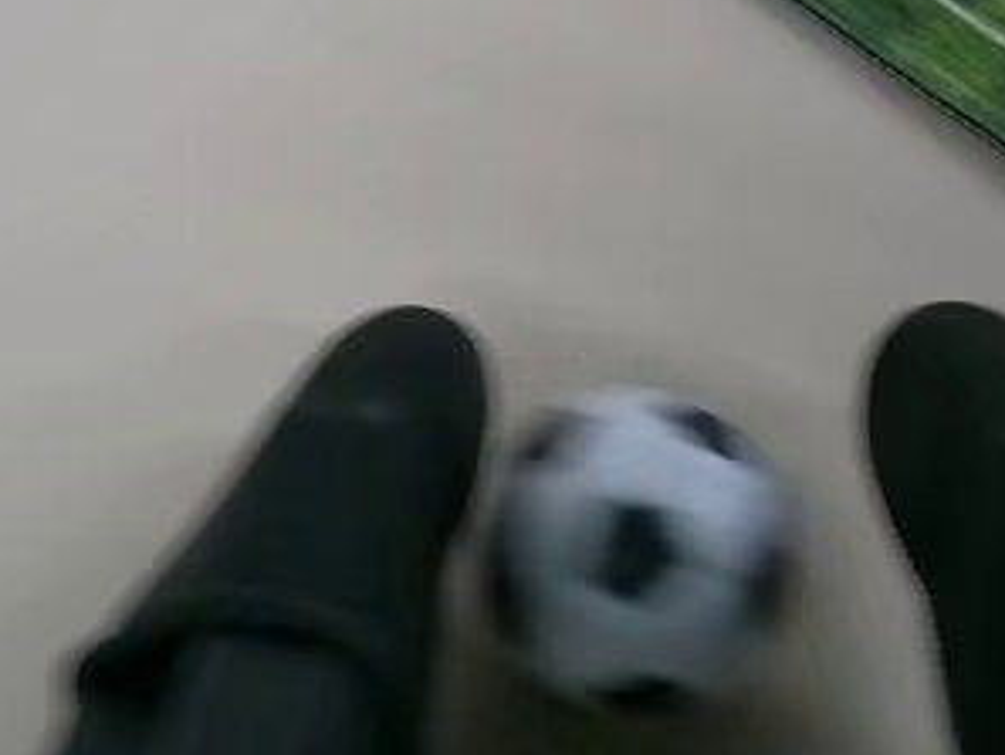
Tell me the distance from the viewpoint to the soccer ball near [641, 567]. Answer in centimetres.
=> Around 9.6 centimetres.
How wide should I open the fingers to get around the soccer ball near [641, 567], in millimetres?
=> Around 22 millimetres.
